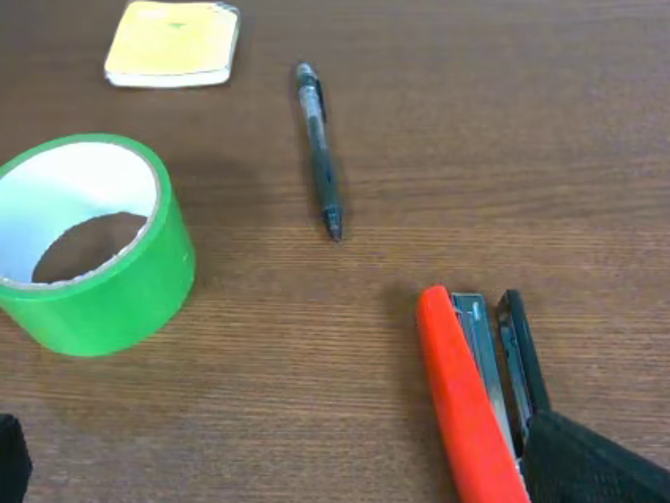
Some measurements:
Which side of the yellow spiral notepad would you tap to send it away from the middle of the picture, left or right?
right
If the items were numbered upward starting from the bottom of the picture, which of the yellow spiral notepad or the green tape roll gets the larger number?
the yellow spiral notepad
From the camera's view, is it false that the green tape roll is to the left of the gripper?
no
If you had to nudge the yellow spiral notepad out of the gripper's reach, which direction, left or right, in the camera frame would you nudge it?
left
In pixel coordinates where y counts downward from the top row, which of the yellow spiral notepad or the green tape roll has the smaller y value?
the yellow spiral notepad
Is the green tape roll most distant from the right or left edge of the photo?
right
